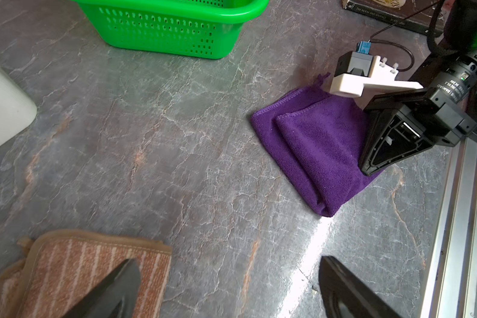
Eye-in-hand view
Query: Along the tool's pointing axis, how far past the tip is the orange-brown striped dishcloth at pixel 67,270 (cm)?
Result: 5.3 cm
Query: teleop check: sideways distance from claw to the orange-brown striped dishcloth at pixel 67,270 (cm)?
Result: 14.4 cm to the left
